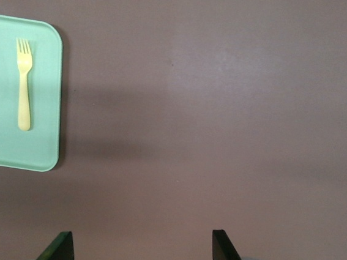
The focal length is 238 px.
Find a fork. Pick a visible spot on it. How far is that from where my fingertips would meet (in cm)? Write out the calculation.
Where the fingertips would meet: at (143, 234), depth ≈ 16.4 cm
Fork: at (23, 85), depth ≈ 41.7 cm
Ahead = object depth - fingertip depth = 41.7 - 16.4 = 25.3 cm
Right of the fingertips ≈ -22.9 cm
Down from the fingertips ≈ -17.1 cm
Distance = sqrt(ahead^2 + right^2 + down^2) = sqrt(25.3^2 + (-22.9)^2 + (-17.1)^2) = 38.2 cm
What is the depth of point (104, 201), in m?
0.48
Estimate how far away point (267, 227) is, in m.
0.48
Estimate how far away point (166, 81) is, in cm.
41.3
